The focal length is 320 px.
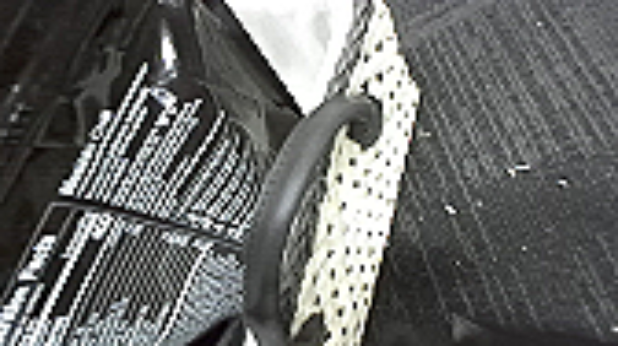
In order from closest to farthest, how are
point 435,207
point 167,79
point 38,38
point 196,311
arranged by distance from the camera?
point 38,38 → point 167,79 → point 196,311 → point 435,207

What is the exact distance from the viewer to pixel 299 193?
0.369 feet

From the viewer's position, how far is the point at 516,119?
0.877ft

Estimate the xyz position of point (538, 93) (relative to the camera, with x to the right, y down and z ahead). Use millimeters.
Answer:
(197, -68, 263)

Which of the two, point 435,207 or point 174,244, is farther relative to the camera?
point 435,207

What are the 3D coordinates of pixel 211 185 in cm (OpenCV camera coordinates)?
(-4.9, 0.6, 17.8)

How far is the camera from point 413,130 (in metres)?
0.306

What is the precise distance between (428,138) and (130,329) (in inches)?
10.76

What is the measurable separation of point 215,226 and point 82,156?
7.8 centimetres

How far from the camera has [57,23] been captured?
0.343 feet

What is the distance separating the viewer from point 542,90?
262mm

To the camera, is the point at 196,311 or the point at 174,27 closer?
the point at 174,27

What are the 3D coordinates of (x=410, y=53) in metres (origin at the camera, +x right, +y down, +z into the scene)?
(0.110, -0.123, 0.322)

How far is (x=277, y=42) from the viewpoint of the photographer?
23.2 cm

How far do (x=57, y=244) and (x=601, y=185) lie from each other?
0.344 m

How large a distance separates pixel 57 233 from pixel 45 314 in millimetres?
42

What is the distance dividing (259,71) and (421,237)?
200 mm

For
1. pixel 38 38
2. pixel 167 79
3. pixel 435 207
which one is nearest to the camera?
pixel 38 38

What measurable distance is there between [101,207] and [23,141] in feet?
0.145

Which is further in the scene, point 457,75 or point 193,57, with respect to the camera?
point 457,75

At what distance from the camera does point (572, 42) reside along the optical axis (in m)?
0.259

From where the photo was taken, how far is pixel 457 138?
286 millimetres

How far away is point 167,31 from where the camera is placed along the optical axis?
0.132 meters
